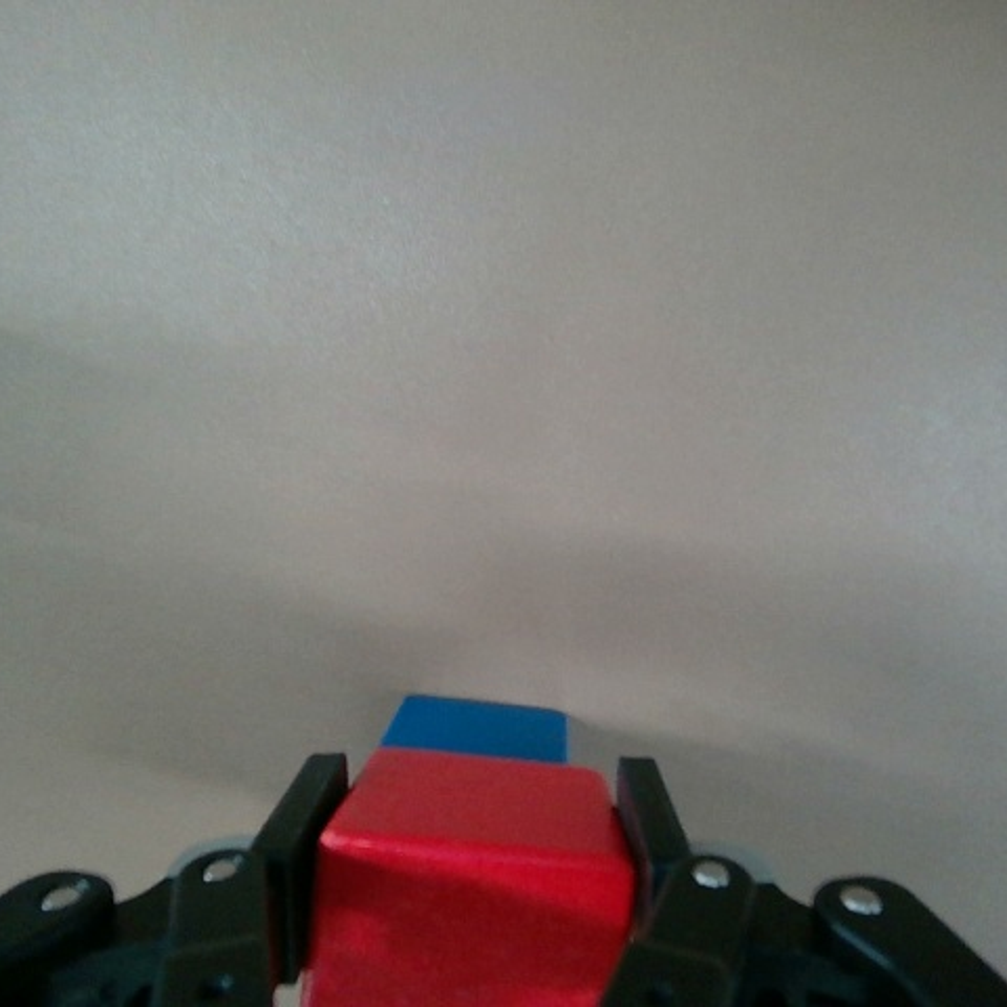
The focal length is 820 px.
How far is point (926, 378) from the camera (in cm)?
23.0
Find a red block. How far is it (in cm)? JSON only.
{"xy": [468, 884], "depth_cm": 12.7}
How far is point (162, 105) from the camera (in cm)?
22.5
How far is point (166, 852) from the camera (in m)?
0.252
